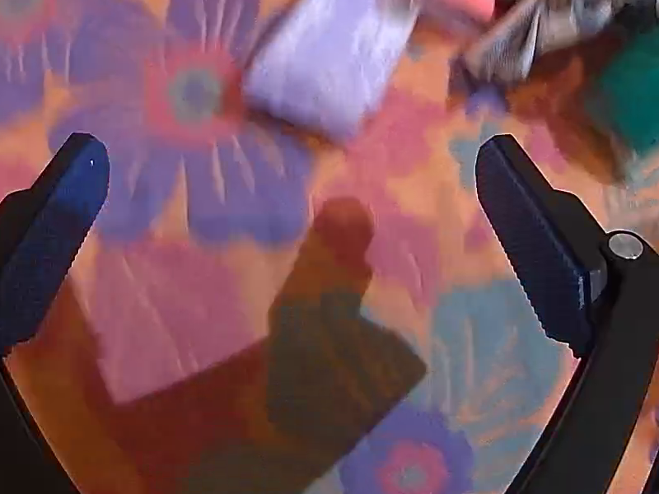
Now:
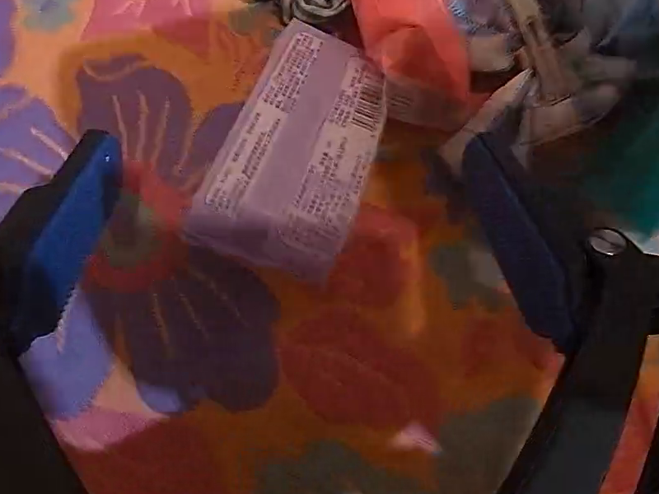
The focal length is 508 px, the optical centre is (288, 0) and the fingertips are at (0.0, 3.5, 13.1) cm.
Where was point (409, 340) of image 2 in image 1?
[422, 210]
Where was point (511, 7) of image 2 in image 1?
out of view
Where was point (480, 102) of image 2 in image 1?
[500, 15]
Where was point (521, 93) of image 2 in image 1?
[532, 7]
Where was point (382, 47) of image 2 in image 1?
out of view
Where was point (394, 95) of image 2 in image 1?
[426, 7]
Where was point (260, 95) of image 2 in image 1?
out of view
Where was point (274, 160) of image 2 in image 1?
[320, 42]
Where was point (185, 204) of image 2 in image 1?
[247, 81]
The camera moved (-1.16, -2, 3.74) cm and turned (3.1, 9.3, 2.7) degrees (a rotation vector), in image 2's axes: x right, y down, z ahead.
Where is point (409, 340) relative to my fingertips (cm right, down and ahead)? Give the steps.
Same point in image 1: (422, 210)
Lens distortion: too large to triangulate
Depth by eye ≈ 11.6 cm
Right of the camera ≈ 3.4 cm
Down from the camera ≈ 9.5 cm
From the fingertips = (right, down, depth) - fingertips = (3.4, 9.5, 11.6) - (0.0, 3.5, 13.1) = (3.4, 6.0, -1.5) cm
Between the fingers? no
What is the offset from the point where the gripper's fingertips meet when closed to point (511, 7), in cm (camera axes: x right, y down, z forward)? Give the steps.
Same point in image 1: out of view, so can't triangulate
Depth by eye ≈ 16.9 cm
Right of the camera ≈ 8.0 cm
Down from the camera ≈ 0.3 cm
From the fingertips = (right, down, depth) - fingertips = (8.0, 0.3, 16.9) - (0.0, 3.5, 13.1) = (8.0, -3.2, 3.8) cm
Between the fingers? no
